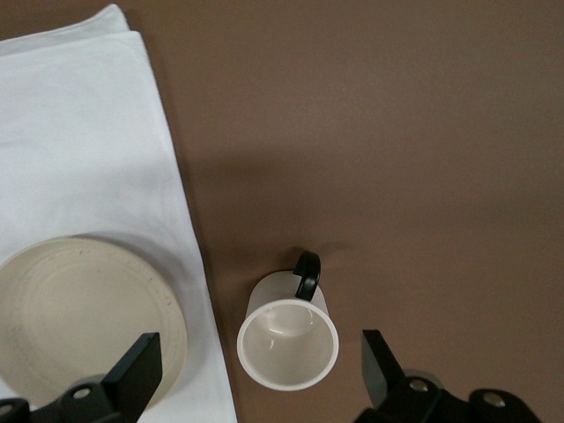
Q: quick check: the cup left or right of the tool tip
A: right
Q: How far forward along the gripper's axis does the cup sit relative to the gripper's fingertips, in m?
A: 0.225 m
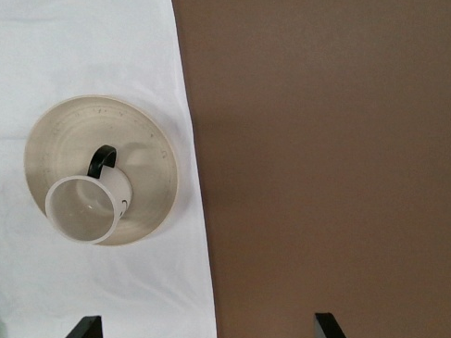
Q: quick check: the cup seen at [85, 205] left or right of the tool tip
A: left
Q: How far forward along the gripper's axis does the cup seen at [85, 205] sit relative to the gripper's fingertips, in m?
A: 0.388 m
